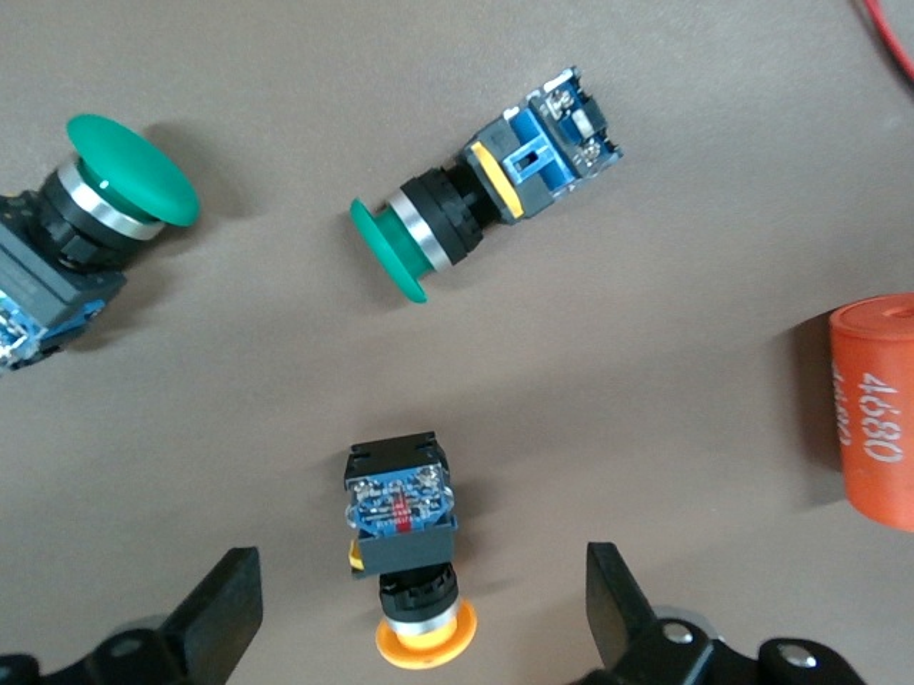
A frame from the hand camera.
Suppose another picture is butted against this photo's right edge. Is the green-capped button at column 124, row 167 nearer that shared border than the opposite edge?
no

Would a small rightward shift of the gripper, as seen by the wrist camera, take it away from or toward the orange cylinder at column 871, row 328?
toward

Scanning the photo from right to left, which object comes up first: the green-capped button at column 124, row 167 or the orange cylinder at column 871, row 328?
the orange cylinder

